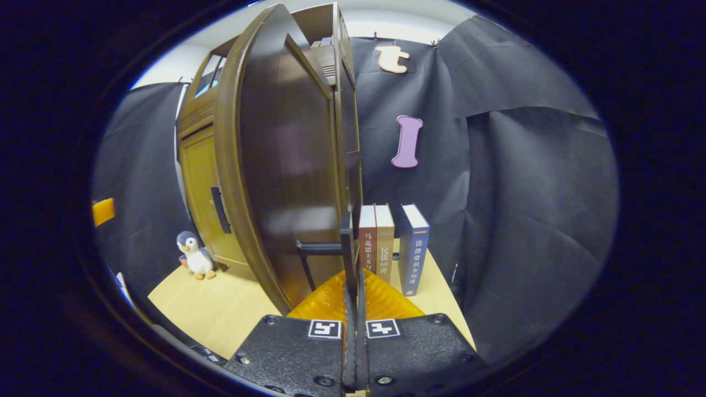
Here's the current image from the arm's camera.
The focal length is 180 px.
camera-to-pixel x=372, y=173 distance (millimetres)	317
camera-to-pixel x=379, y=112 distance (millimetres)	280
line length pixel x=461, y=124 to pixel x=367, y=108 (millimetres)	193
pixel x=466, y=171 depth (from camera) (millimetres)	292
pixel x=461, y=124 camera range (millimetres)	273
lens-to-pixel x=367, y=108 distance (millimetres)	277
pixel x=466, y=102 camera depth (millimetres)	233
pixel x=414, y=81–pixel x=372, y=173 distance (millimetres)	241
